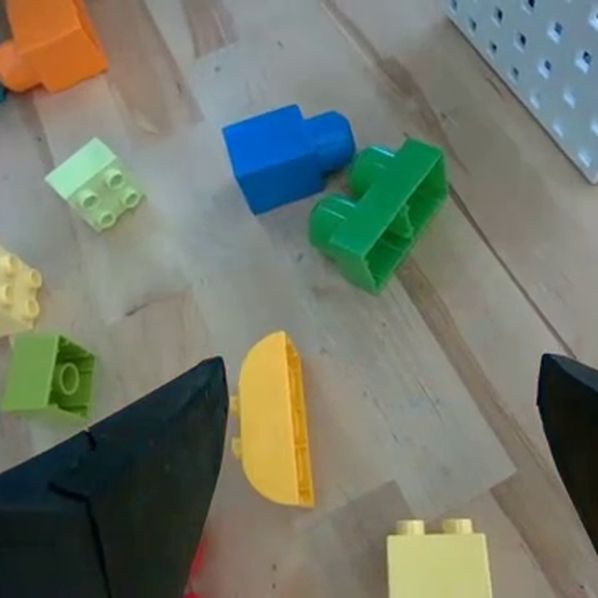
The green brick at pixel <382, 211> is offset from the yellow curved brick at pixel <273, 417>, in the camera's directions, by 4 centimetres to the right, 8 centimetres up and 3 centimetres forward.
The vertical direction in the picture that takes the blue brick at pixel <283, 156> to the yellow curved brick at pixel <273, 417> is down.
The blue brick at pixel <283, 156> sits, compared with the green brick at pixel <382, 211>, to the left in the photo.
